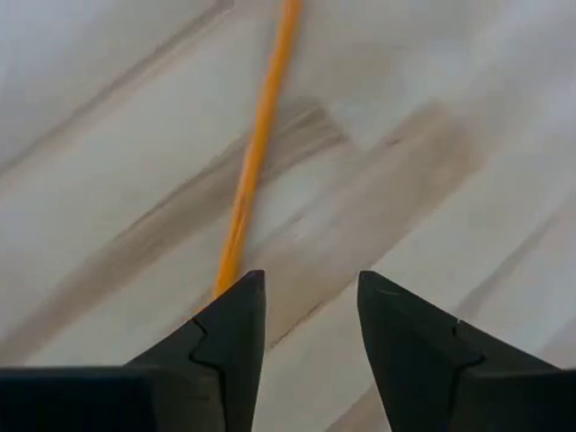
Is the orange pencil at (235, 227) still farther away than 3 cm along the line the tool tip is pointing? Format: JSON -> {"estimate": true}
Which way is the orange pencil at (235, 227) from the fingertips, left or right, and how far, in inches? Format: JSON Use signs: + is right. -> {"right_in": -1.2}
